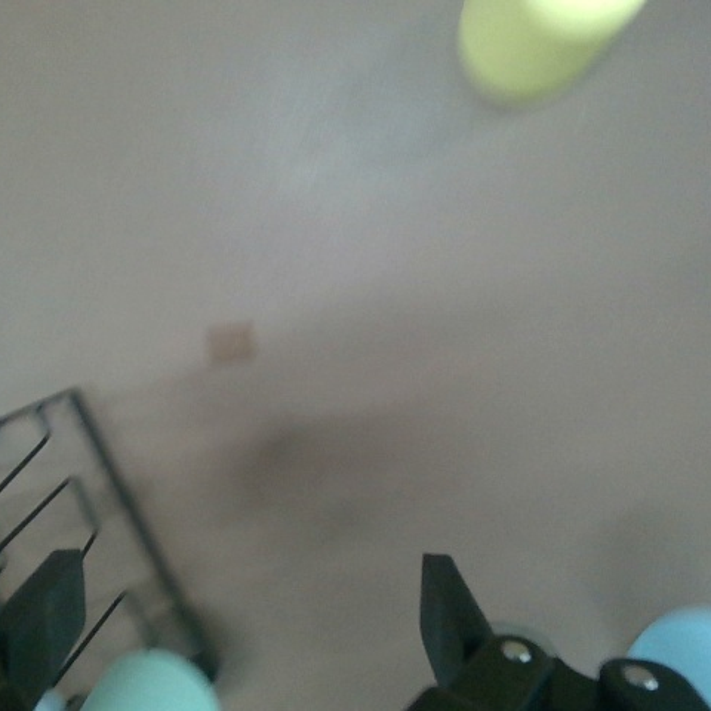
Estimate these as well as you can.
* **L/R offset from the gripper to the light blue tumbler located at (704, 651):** 0.258 metres to the right.
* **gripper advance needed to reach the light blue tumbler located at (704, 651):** 0.160 metres.
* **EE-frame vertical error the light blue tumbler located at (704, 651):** 0.136 metres down.
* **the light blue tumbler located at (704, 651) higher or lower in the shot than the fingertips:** Lower.
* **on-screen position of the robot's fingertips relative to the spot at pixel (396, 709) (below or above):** Above.
